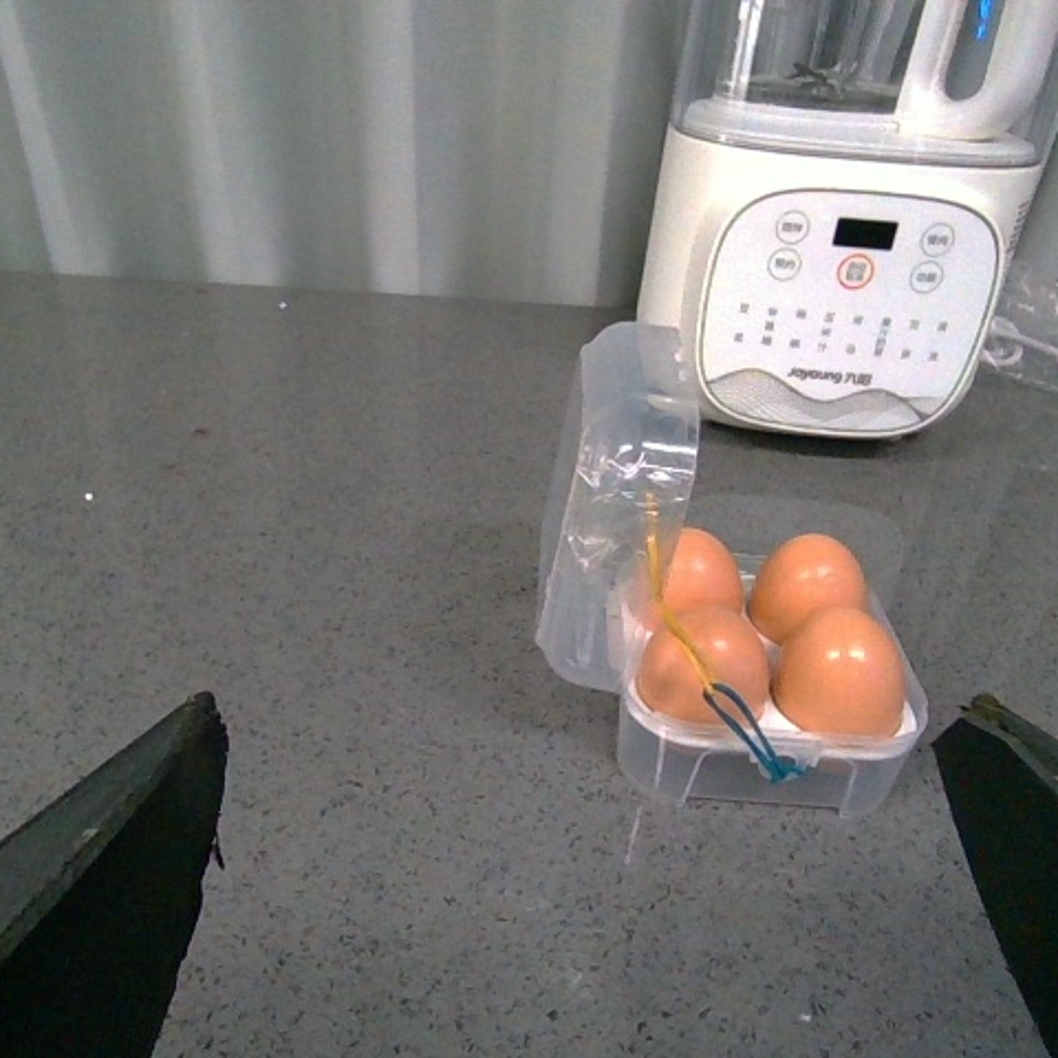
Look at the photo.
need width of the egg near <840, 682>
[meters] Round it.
A gripper closing on the egg near <840, 682> needs an opening of about 0.04 m.
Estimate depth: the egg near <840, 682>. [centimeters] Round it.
Measured from the camera, the egg near <840, 682> is 27 cm away.
